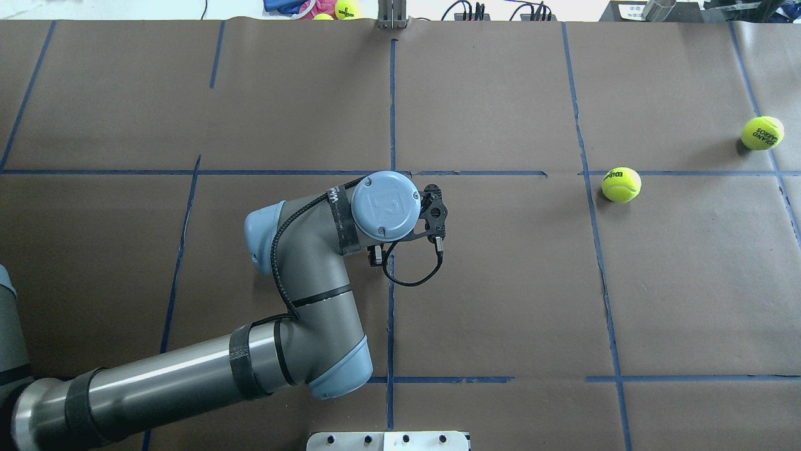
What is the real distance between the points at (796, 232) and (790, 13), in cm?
68.6
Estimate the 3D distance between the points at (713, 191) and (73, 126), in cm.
133.8
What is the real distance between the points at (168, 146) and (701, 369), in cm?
110.8
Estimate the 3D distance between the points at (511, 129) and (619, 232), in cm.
29.9
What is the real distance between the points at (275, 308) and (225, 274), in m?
0.120
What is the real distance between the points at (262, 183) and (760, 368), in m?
0.978
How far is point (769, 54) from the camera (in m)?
1.023
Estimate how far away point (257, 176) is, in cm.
89.3
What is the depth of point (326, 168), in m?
0.900
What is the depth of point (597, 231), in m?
0.854
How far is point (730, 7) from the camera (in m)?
1.170
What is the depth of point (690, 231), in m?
0.855
